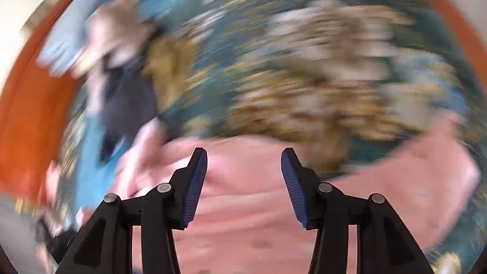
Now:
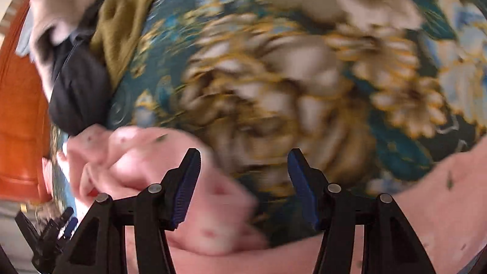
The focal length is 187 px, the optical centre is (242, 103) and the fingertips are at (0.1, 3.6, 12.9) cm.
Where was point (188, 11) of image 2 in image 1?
[227, 66]
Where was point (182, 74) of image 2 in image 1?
[225, 109]
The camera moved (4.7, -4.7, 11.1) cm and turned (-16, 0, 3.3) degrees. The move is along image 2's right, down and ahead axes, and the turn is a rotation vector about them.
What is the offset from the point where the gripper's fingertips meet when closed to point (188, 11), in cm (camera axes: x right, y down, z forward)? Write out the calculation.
Match in image 1: (227, 66)
Lens distortion: too large to triangulate
Depth by eye: about 26.8 cm
Right of the camera: about -8.7 cm
Down from the camera: about -15.0 cm
From the fingertips = (right, down, depth) - fingertips = (-8.7, -15.0, 26.8) - (0.1, 3.6, 12.9) = (-8.8, -18.6, 13.9) cm
Between the fingers? no
